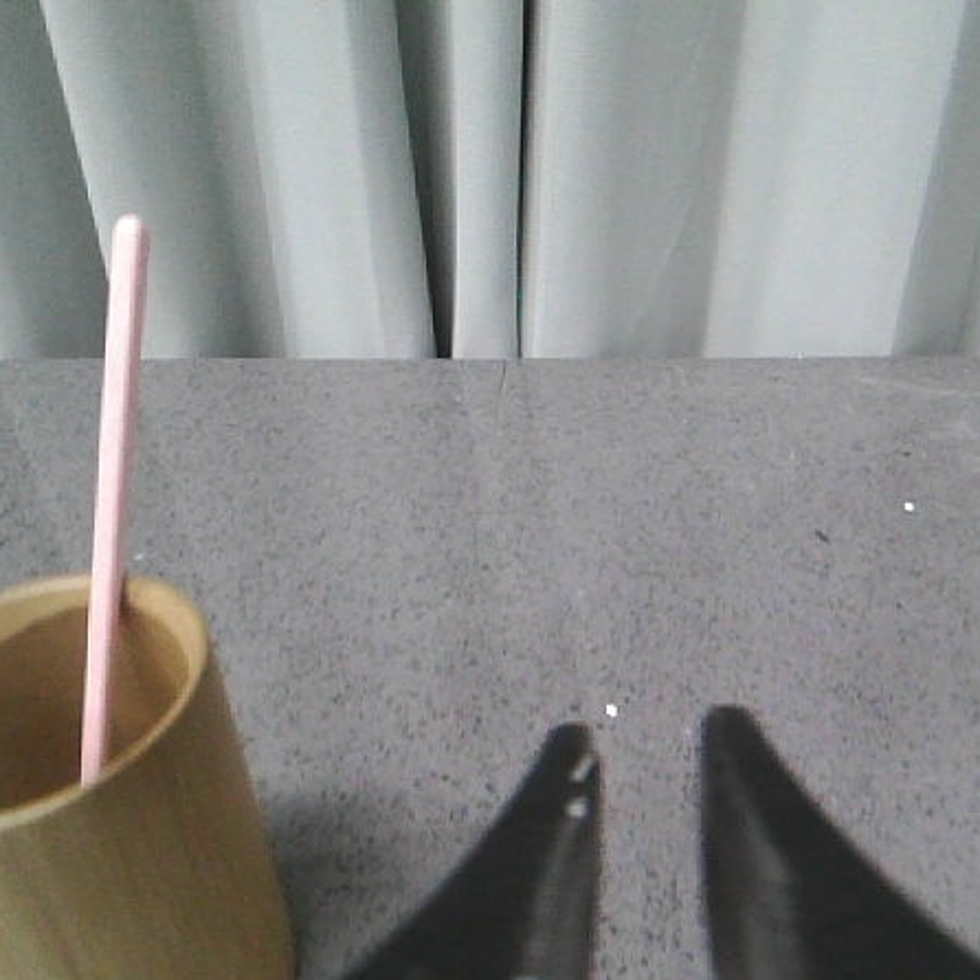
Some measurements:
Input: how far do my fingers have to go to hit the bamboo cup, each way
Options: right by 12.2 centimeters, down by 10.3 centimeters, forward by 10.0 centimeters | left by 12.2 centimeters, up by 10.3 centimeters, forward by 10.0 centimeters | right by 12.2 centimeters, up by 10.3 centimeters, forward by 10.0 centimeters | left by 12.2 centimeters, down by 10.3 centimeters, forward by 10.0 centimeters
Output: left by 12.2 centimeters, down by 10.3 centimeters, forward by 10.0 centimeters
